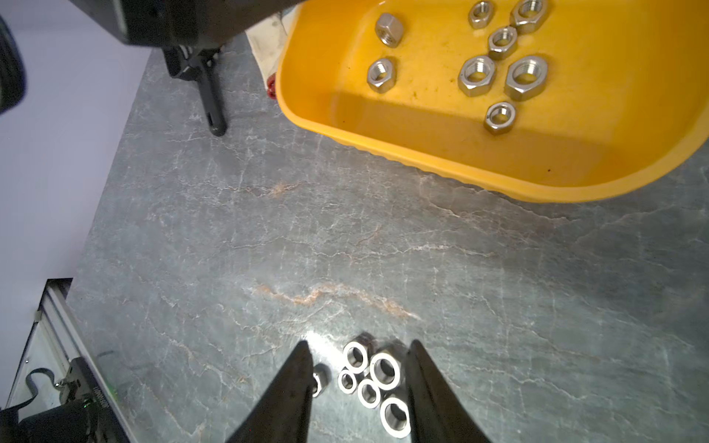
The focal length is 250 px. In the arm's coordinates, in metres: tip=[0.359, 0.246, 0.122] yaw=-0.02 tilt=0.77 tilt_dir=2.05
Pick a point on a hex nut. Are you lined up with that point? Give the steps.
Hex nut: at (528, 16)
Going straight down, the gripper lands at: (415, 314)
Offset right in the picture ≈ 0.092 m
Offset up in the picture ≈ 0.202 m
Picture right, in the arm's axes = (cos(yaw), sin(yaw)) = (cos(-0.02), sin(-0.02)) = (1.000, -0.020)
Picture up, in the arm's axes = (-sin(yaw), cos(yaw)) = (0.020, 1.000)
Move = offset right × picture right + offset up × picture up = 0.092 × (1.000, -0.020) + 0.202 × (0.020, 1.000) = (0.096, 0.200) m
New position = tip + move = (0.359, 0.246) + (0.096, 0.200) = (0.455, 0.446) m
Distance to move = √(0.096² + 0.200²) = 0.222 m
Lined up (within 0.02 m)? 0.222 ≥ 0.02, so no
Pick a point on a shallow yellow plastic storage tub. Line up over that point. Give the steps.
Shallow yellow plastic storage tub: at (616, 122)
Going straight down, the gripper lands at: (415, 314)
Offset right in the picture ≈ 0.130 m
Offset up in the picture ≈ 0.116 m
Picture right, in the arm's axes = (cos(yaw), sin(yaw)) = (cos(-0.02), sin(-0.02)) = (1.000, -0.020)
Picture up, in the arm's axes = (-sin(yaw), cos(yaw)) = (0.020, 1.000)
Move = offset right × picture right + offset up × picture up = 0.130 × (1.000, -0.020) + 0.116 × (0.020, 1.000) = (0.132, 0.113) m
New position = tip + move = (0.359, 0.246) + (0.132, 0.113) = (0.491, 0.359) m
Distance to move = √(0.132² + 0.113²) = 0.174 m
Lined up to begin with (within 0.02 m)? 0.174 ≥ 0.02, so no
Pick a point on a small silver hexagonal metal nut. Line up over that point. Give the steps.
Small silver hexagonal metal nut: at (503, 39)
Going straight down, the gripper lands at: (415, 314)
Offset right in the picture ≈ 0.075 m
Offset up in the picture ≈ 0.192 m
Picture right, in the arm's axes = (cos(yaw), sin(yaw)) = (cos(-0.02), sin(-0.02)) = (1.000, -0.020)
Picture up, in the arm's axes = (-sin(yaw), cos(yaw)) = (0.020, 1.000)
Move = offset right × picture right + offset up × picture up = 0.075 × (1.000, -0.020) + 0.192 × (0.020, 1.000) = (0.079, 0.191) m
New position = tip + move = (0.359, 0.246) + (0.079, 0.191) = (0.438, 0.437) m
Distance to move = √(0.079² + 0.191²) = 0.207 m
Lined up to begin with (within 0.02 m)? 0.207 ≥ 0.02, so no
